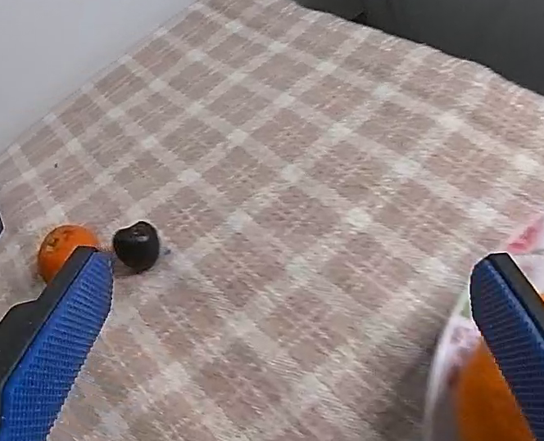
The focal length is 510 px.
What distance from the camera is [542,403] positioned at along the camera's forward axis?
7.8 centimetres

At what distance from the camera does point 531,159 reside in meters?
0.24

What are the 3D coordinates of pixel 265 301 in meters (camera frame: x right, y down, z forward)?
(-0.003, 0.039, 0.237)

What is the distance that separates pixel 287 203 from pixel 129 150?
123mm

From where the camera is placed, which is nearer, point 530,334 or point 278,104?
point 530,334

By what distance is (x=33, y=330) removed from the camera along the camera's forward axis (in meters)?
0.09

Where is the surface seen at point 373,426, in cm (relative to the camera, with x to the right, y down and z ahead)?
(3.9, 8.5, 19.1)

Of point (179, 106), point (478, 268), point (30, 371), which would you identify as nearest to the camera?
point (30, 371)

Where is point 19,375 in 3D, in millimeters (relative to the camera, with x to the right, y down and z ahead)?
(-42, 28, 76)

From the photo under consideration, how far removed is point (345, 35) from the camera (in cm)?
33.0

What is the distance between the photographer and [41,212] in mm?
309

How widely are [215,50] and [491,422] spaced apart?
0.32 metres

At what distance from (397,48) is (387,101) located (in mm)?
51

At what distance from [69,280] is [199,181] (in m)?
0.19

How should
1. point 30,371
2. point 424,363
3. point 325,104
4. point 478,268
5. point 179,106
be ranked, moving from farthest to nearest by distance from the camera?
point 179,106
point 325,104
point 424,363
point 478,268
point 30,371

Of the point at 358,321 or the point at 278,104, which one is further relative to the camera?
the point at 278,104

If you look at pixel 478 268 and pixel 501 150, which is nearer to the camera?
pixel 478 268

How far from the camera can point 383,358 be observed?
206mm

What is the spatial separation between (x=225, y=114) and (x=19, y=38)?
0.17 metres

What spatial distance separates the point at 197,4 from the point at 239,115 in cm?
14.7

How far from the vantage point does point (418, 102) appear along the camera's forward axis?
0.28 meters

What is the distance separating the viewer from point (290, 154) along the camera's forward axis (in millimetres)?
285

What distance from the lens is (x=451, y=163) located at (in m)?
0.25
